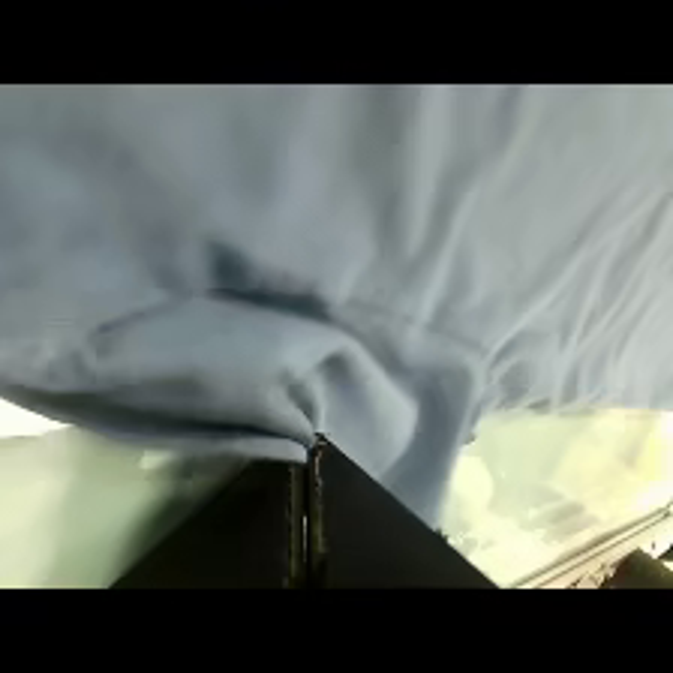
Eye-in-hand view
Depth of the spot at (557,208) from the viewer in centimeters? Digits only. 25.4
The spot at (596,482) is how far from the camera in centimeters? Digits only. 47.4
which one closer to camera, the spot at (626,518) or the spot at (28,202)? spot at (28,202)
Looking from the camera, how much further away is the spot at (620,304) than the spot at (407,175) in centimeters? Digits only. 16.2
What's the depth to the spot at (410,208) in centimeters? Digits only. 19.2
